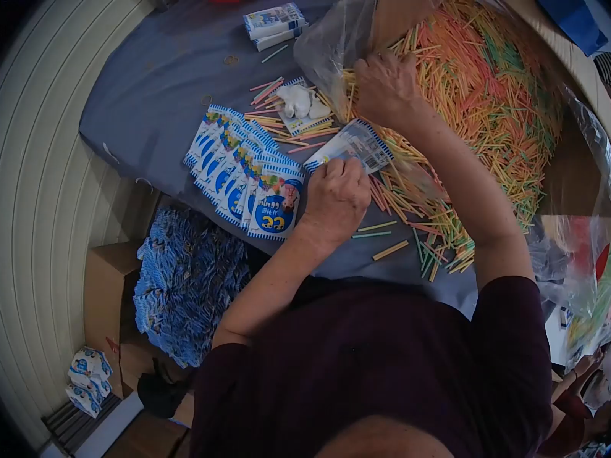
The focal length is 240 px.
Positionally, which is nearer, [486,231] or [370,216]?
[486,231]

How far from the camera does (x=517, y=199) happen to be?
33.0 centimetres

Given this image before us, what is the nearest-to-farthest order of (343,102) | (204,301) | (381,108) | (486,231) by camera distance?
(486,231), (381,108), (343,102), (204,301)

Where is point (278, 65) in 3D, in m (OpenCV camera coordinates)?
(-0.054, -0.294, 0.346)

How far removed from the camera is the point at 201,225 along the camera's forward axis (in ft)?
1.787

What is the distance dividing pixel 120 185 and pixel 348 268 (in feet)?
2.760

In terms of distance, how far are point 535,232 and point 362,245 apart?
430mm

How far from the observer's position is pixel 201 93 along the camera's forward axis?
346mm

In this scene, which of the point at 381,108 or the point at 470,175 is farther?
the point at 381,108

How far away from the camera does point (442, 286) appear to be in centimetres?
34.8

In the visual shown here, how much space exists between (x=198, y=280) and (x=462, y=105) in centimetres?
71.1

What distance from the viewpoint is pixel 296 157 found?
353mm

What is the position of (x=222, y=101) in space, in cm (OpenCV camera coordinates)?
(-14.9, -22.2, 35.1)

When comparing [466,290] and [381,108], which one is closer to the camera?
[381,108]

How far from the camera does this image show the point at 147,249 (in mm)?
537

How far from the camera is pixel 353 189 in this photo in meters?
0.265

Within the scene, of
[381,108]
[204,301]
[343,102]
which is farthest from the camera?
[204,301]

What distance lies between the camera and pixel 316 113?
0.338 metres

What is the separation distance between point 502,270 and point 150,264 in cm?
73.4

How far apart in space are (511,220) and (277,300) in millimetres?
324

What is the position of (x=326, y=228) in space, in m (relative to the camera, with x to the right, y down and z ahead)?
(0.025, -0.001, 0.281)

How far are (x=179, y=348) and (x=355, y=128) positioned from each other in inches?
28.23

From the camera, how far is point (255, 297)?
310 millimetres
